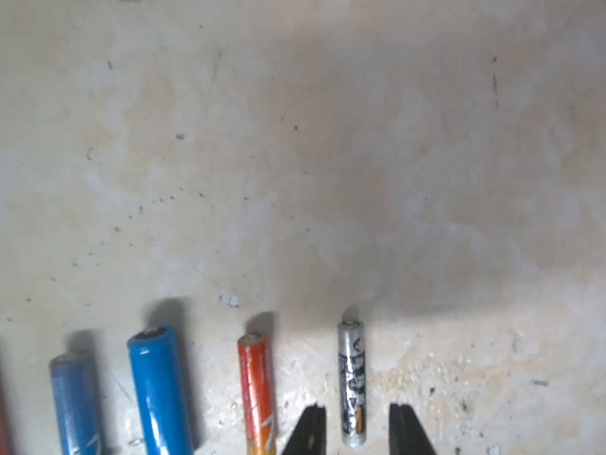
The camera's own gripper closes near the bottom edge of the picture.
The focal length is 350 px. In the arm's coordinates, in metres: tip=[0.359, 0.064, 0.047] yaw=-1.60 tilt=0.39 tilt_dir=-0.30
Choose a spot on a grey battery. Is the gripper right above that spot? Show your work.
Grey battery: pixel (351, 328)
Going straight down, the gripper lands at: (333, 368)
Offset right in the image ≈ 0.007 m
Offset up in the image ≈ 0.015 m
Image right, in the arm's axes = (cos(yaw), sin(yaw)) = (cos(-1.60), sin(-1.60)) = (-0.029, -1.000)
Image up, in the arm's axes = (-sin(yaw), cos(yaw)) = (1.000, -0.029)
Move = offset right × image right + offset up × image up = 0.007 × (-0.029, -1.000) + 0.015 × (1.000, -0.029) = (0.015, -0.007) m
Goal = tip + move = (0.359, 0.064) + (0.015, -0.007) = (0.374, 0.057) m
Length of the move = √(0.015² + (-0.007)²) = 0.017 m
Lined up (within 0.02 m)? 0.017 < 0.02, so yes
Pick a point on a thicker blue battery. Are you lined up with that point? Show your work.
Thicker blue battery: pixel (153, 347)
Going straight down, the gripper lands at: (333, 368)
Offset right in the image ≈ -0.058 m
Offset up in the image ≈ 0.014 m
Image right, in the arm's axes = (cos(yaw), sin(yaw)) = (cos(-1.60), sin(-1.60)) = (-0.029, -1.000)
Image up, in the arm's axes = (-sin(yaw), cos(yaw)) = (1.000, -0.029)
Move = offset right × image right + offset up × image up = -0.058 × (-0.029, -1.000) + 0.014 × (1.000, -0.029) = (0.016, 0.058) m
Goal = tip + move = (0.359, 0.064) + (0.016, 0.058) = (0.375, 0.122) m
Length of the move = √(0.016² + 0.058²) = 0.060 m
Lined up (within 0.02 m)? 0.060 ≥ 0.02, so no
